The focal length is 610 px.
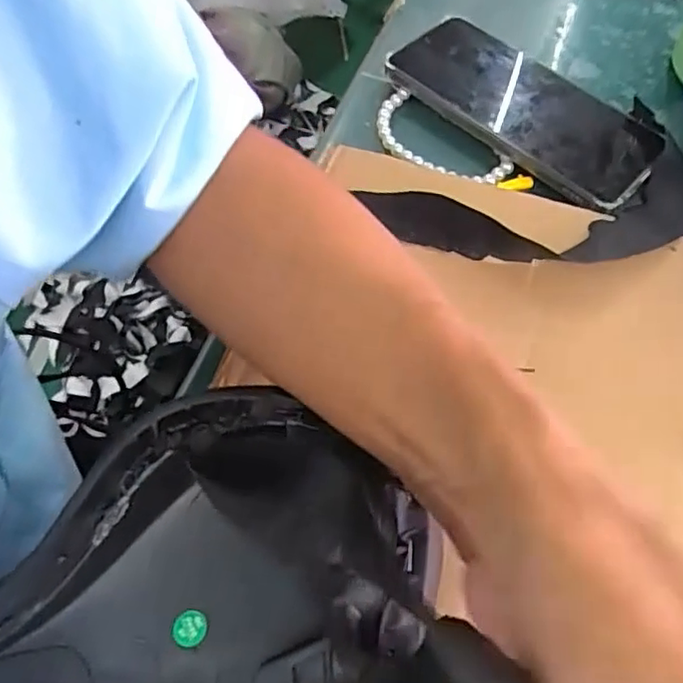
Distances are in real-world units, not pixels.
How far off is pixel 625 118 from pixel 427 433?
0.275 meters

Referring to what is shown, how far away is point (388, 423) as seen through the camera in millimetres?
179

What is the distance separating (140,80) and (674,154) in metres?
0.297

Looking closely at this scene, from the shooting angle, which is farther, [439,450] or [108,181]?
[108,181]

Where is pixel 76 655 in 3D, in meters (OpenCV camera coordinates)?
(-0.080, 0.095, 0.210)

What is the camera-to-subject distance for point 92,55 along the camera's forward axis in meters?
0.182

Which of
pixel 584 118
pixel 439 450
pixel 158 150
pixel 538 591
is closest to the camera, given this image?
pixel 538 591

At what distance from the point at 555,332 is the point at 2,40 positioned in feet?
0.770

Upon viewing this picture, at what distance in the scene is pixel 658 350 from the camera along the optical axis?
0.268m

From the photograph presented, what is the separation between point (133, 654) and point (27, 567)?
4.3 centimetres

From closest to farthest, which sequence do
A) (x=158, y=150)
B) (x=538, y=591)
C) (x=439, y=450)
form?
(x=538, y=591) < (x=439, y=450) < (x=158, y=150)

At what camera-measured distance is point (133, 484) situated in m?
0.205

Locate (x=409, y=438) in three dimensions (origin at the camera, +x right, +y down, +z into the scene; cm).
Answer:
(2.0, 2.6, 17.4)

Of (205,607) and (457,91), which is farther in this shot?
(457,91)

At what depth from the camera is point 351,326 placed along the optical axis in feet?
0.626

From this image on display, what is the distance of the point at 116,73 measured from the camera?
0.185m

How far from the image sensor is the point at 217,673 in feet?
0.683

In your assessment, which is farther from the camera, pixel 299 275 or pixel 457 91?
pixel 457 91

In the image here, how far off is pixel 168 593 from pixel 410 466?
0.094m

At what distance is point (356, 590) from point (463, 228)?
169 mm

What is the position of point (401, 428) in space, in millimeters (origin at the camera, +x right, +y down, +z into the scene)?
(17, 23, 175)

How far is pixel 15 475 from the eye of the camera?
33.1cm

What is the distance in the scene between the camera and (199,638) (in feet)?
0.689
